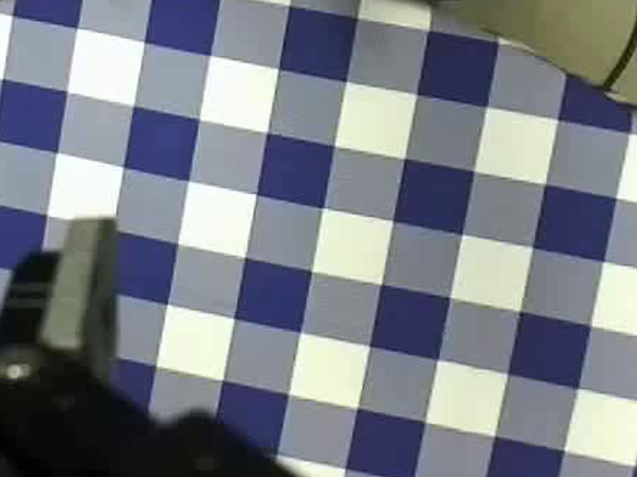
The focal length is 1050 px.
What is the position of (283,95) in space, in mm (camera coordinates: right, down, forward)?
(-23, -92, 671)

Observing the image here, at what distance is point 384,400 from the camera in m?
0.698

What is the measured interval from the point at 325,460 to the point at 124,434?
0.616 m

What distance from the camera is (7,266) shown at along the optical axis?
2.260ft

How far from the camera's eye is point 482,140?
2.215ft

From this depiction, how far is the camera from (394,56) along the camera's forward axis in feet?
2.191

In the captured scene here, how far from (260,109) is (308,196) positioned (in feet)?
0.208

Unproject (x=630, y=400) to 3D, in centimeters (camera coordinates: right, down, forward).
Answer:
(19.1, 9.9, 69.5)

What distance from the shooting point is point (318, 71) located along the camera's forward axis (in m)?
0.669

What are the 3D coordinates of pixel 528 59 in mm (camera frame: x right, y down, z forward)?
(130, -113, 670)

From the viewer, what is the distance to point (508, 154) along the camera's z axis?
0.676 metres

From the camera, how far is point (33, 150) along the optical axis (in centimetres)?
67.8

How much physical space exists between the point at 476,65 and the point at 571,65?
784 mm

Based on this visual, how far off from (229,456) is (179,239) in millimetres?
596

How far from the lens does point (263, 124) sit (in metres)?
0.674

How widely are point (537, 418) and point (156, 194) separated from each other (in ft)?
0.918

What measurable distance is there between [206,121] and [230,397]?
181 mm

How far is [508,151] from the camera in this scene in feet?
2.218
